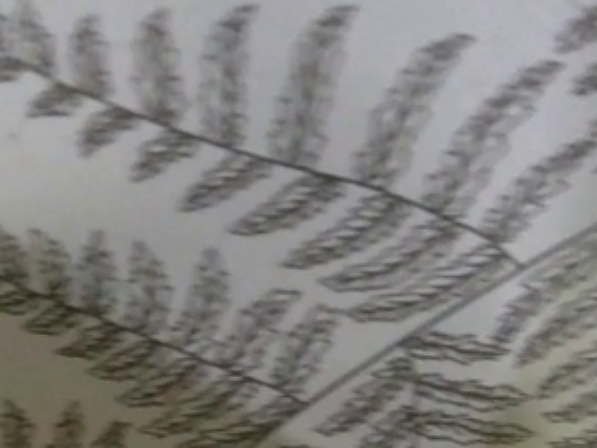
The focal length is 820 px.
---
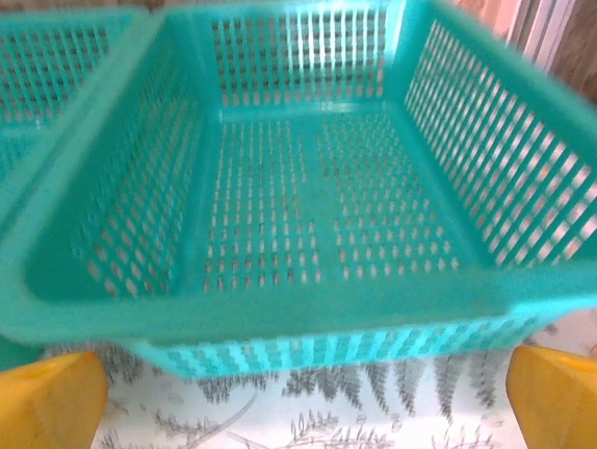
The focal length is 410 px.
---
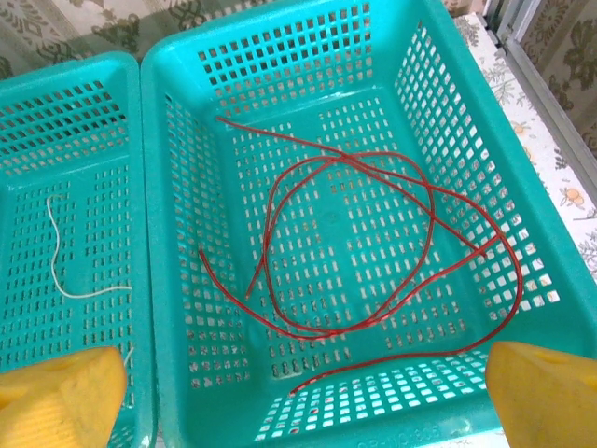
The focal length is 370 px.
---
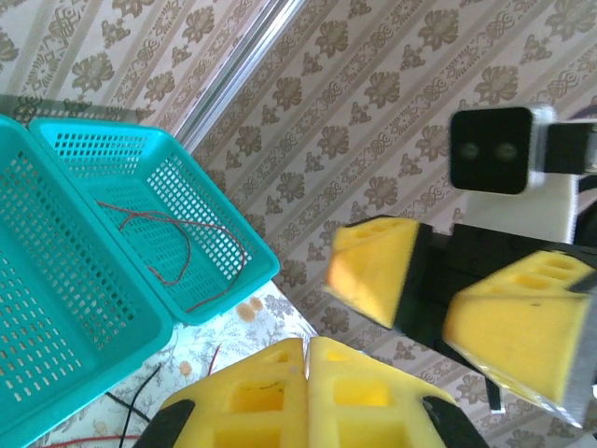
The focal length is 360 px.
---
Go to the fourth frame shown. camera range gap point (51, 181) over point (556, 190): 26 centimeters
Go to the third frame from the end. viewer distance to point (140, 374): 22 centimeters
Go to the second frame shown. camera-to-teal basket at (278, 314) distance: 12 centimeters
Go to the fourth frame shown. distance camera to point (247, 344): 61 centimeters
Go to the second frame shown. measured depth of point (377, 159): 35 centimeters
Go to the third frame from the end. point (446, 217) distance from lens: 29 centimeters
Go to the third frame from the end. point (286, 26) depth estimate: 38 centimeters
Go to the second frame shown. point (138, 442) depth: 20 centimeters
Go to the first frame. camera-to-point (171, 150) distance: 7 centimeters
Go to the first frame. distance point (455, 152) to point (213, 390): 3 centimeters
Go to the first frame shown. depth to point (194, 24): 7 centimeters
